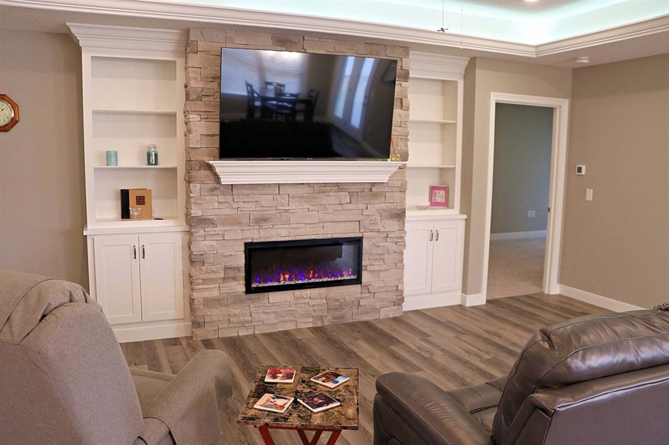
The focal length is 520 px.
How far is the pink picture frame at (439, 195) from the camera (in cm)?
523.4
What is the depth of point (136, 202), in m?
4.277
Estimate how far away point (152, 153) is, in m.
4.188
